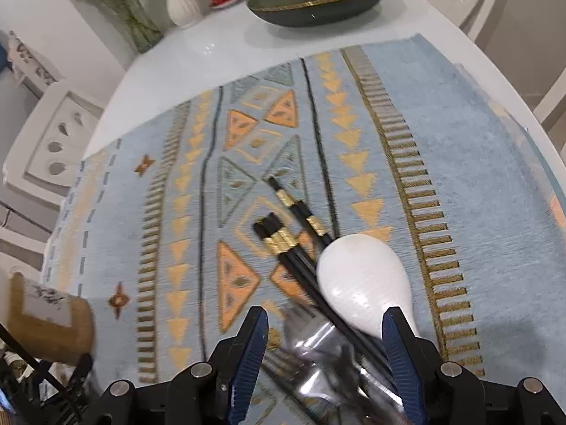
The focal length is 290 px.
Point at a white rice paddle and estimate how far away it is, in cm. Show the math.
Position in the image: (363, 278)
Opposite edges: (323, 294), (409, 280)
Span in pixels = √((409 - 323)² + (294 - 280)²) = 87 px
Real span ≈ 6.3 cm
Depth = focal length × real span / span in pixels = 290 × 6.3 / 87 = 21.0 cm
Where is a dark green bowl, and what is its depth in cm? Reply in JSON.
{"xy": [289, 8], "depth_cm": 31.8}
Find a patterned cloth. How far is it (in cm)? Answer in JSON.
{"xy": [381, 136], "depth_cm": 25.8}
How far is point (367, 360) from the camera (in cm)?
19.0
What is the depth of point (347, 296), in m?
0.198
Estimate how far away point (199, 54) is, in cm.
47.4
